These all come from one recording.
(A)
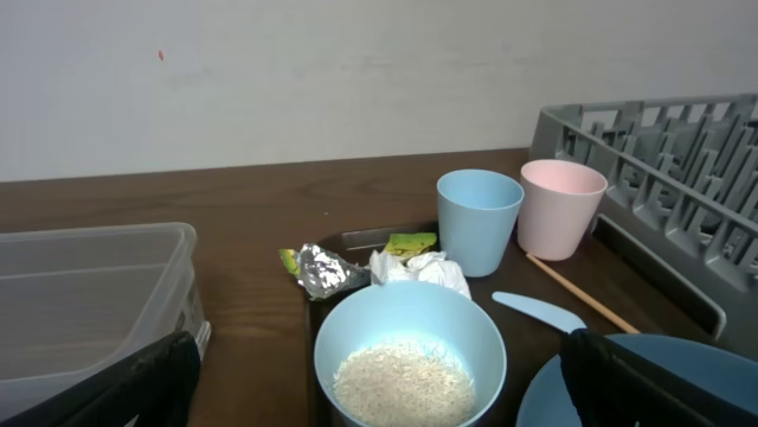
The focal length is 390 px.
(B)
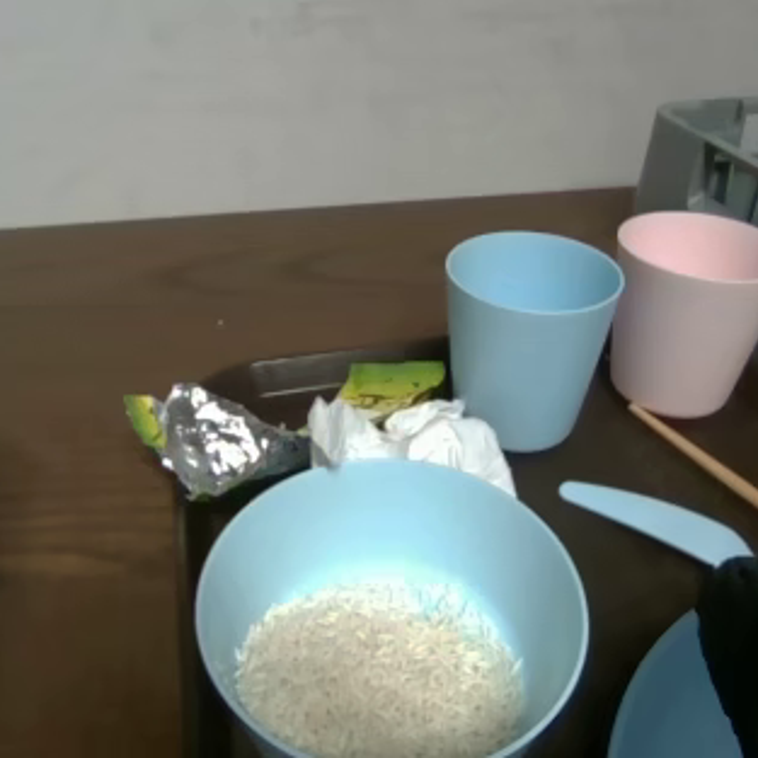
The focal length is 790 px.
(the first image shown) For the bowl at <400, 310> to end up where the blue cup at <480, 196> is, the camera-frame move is 8.0cm to the right, 8.8cm up and 8.3cm forward.
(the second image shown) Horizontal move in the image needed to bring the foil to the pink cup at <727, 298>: right.
